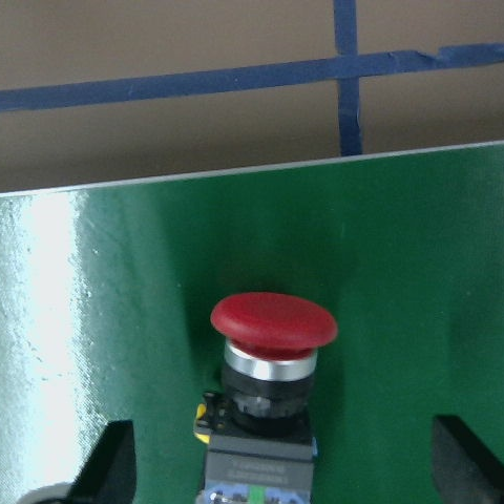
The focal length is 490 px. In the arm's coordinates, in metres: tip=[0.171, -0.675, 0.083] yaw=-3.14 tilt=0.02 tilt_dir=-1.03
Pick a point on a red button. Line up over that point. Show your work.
Red button: pixel (273, 326)
Where the gripper would land: (279, 427)
Offset right in the image ≈ -0.002 m
Offset up in the image ≈ 0.035 m
Image right, in the arm's axes = (cos(yaw), sin(yaw)) = (cos(-3.14), sin(-3.14)) = (-1.000, -0.002)
Image up, in the arm's axes = (-sin(yaw), cos(yaw)) = (0.002, -1.000)
Move = offset right × image right + offset up × image up = -0.002 × (-1.000, -0.002) + 0.035 × (0.002, -1.000) = (0.002, -0.035) m
Goal = tip + move = (0.171, -0.675) + (0.002, -0.035) = (0.173, -0.710) m
Length of the move = √(0.002² + (-0.035)²) = 0.035 m
Lined up before the move (within 0.02 m)? 0.035 ≥ 0.02, so no
